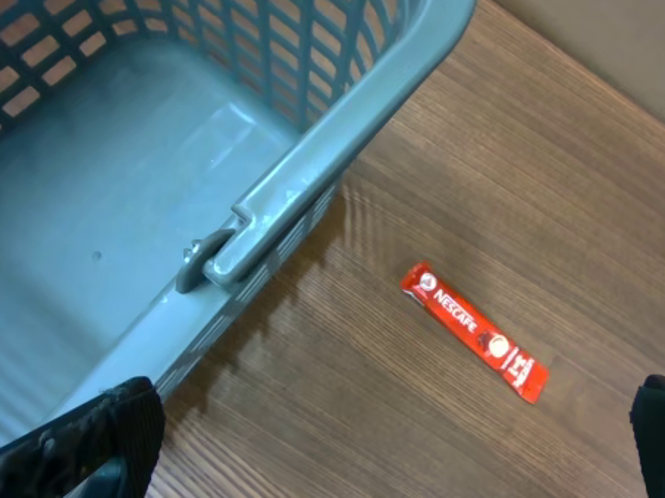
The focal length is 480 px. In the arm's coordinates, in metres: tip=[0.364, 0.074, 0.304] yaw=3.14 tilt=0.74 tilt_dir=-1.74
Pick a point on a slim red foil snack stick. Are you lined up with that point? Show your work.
Slim red foil snack stick: at (524, 373)
Where the gripper would land if it went straight down: (339, 376)
Error right in the picture ≈ 0.162 m
Error up in the picture ≈ 0.003 m
Picture right, in the arm's axes = (cos(yaw), sin(yaw)) = (cos(3.14), sin(3.14)) = (-1.000, 0.002)
Picture up, in the arm's axes = (-sin(yaw), cos(yaw)) = (-0.002, -1.000)
Move = error right × picture right + error up × picture up = 0.162 × (-1.000, 0.002) + 0.003 × (-0.002, -1.000) = (-0.162, -0.003) m
Target = tip + move = (0.364, 0.074) + (-0.162, -0.003) = (0.202, 0.071) m
Distance to move = √((-0.162)² + (-0.003)²) = 0.162 m
Lined up (within 0.02 m)? 0.162 ≥ 0.02, so no
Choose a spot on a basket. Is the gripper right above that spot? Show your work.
Basket: at (162, 100)
Where the gripper would land if it went straight down: (339, 376)
Error right in the picture ≈ -0.165 m
Error up in the picture ≈ 0.231 m
Picture right, in the arm's axes = (cos(yaw), sin(yaw)) = (cos(3.14), sin(3.14)) = (-1.000, 0.002)
Picture up, in the arm's axes = (-sin(yaw), cos(yaw)) = (-0.002, -1.000)
Move = error right × picture right + error up × picture up = -0.165 × (-1.000, 0.002) + 0.231 × (-0.002, -1.000) = (0.165, -0.231) m
Target = tip + move = (0.364, 0.074) + (0.165, -0.231) = (0.529, -0.157) m
Distance to move = √(0.165² + (-0.231)²) = 0.284 m
Lined up (within 0.02 m)? 0.284 ≥ 0.02, so no
